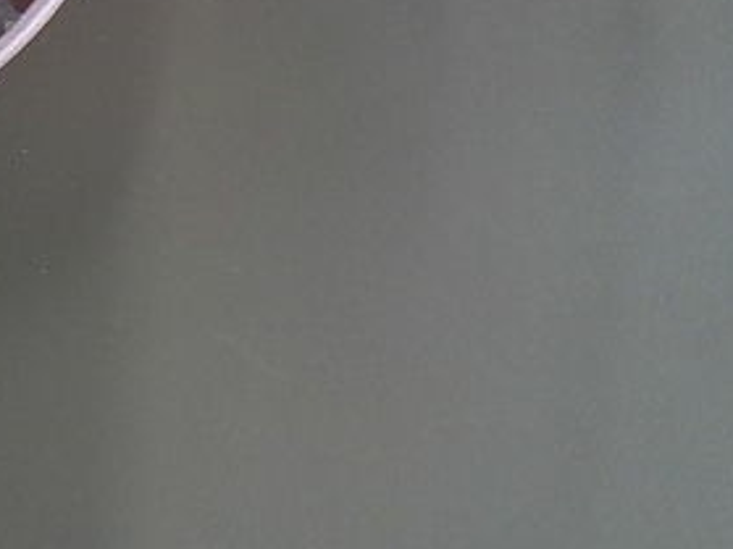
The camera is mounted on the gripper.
Let me know the depth of point (482, 298). -> roughly 36.3 centimetres
Checking: how far is point (266, 424) from point (38, 355)? -> roughly 7.1 centimetres
dist point (122, 453) to point (434, 169)? -> roughly 12.4 centimetres
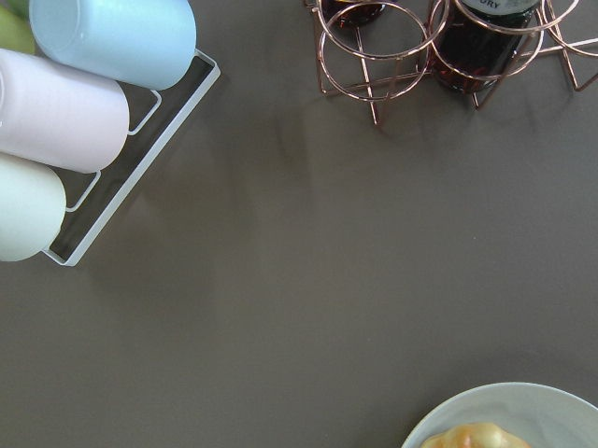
Let me know the depth of point (272, 403). -> roughly 35.6 centimetres
Checking: how far is point (114, 191) from point (24, 77)? -> roughly 15.5 centimetres
dist point (224, 189) to point (280, 144)? -> roughly 6.5 centimetres
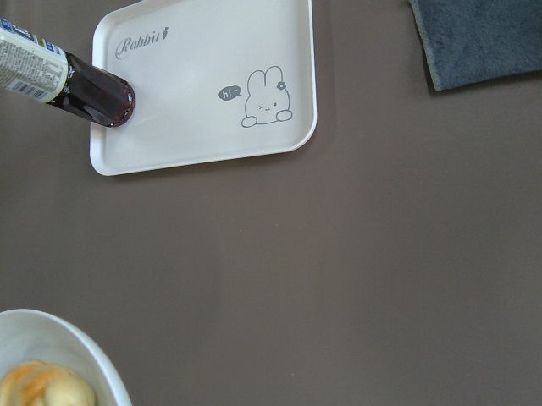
Let me know the depth of point (56, 145). -> roughly 55.4 centimetres
Checking: how far is point (334, 282) from point (135, 140)? -> roughly 30.1 centimetres
dist point (52, 248) to point (505, 46)? -> roughly 57.0 centimetres
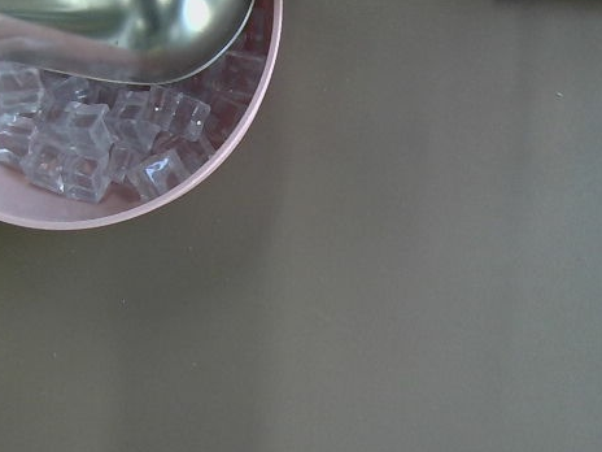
Let me know the depth of point (74, 116). -> roughly 31.4 centimetres
Checking: how far is point (445, 377) from point (48, 177)? -> roughly 24.9 centimetres
dist point (337, 266) to point (580, 125)? -> roughly 16.3 centimetres
